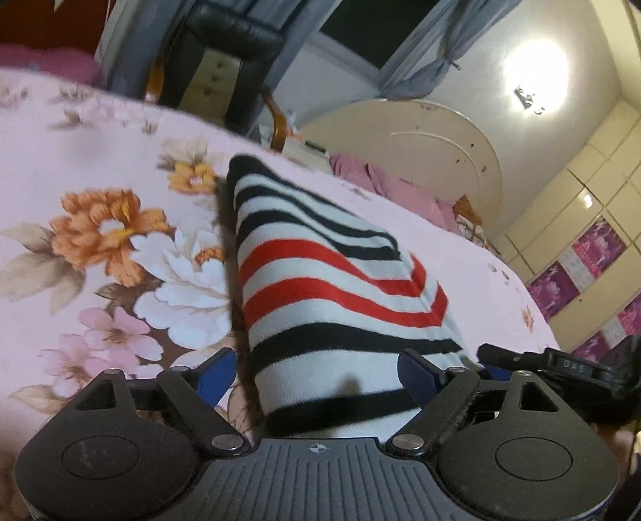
How far does pixel (403, 329) sit from pixel (393, 200)?
(A) 1074 mm
(B) 1505 mm
(C) 547 mm
(D) 767 mm
B
How far from the camera would you say pixel (361, 244) is?
(A) 299 mm
(B) 939 mm
(C) 530 mm
A
whether pixel (265, 91) is farther from the viewer than pixel (393, 200)
(A) No
(B) Yes
A
